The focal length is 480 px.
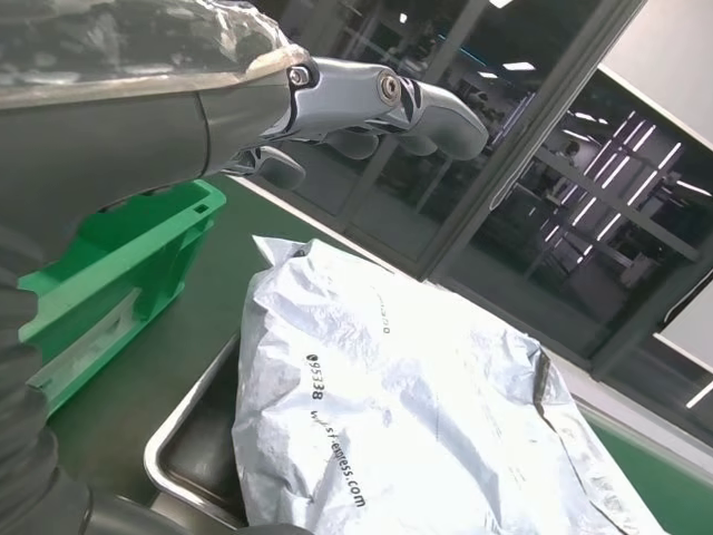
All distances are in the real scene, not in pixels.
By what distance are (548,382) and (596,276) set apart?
97.64 inches

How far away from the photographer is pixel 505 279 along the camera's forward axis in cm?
276.7

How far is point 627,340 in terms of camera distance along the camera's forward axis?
2.687m

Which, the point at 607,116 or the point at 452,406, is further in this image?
the point at 607,116

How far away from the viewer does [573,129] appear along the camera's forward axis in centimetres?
245.5

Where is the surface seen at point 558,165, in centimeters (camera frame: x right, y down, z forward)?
(105.3, -53.2, 251.8)

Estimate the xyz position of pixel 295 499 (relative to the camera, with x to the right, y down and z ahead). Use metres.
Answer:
(-0.025, 0.093, 0.193)

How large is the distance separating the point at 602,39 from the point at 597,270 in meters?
1.186

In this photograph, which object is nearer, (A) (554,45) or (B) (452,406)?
(B) (452,406)

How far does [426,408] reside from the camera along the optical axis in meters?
0.297

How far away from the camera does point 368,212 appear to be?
2639mm

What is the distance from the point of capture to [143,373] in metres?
0.384

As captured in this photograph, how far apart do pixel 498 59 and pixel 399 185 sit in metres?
0.768

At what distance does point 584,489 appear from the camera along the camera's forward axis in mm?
391

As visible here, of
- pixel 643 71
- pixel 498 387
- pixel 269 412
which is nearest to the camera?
pixel 269 412

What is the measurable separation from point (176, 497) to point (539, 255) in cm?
271.5

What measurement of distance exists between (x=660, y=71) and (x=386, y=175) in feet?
4.345

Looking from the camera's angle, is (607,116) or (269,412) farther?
(607,116)

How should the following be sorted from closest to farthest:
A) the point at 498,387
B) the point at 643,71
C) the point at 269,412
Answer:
the point at 269,412 < the point at 498,387 < the point at 643,71

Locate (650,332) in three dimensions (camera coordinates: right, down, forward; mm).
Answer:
(1620, 360, 2652)

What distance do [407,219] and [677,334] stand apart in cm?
158.6

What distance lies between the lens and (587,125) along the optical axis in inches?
95.96

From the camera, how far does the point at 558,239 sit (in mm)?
2657
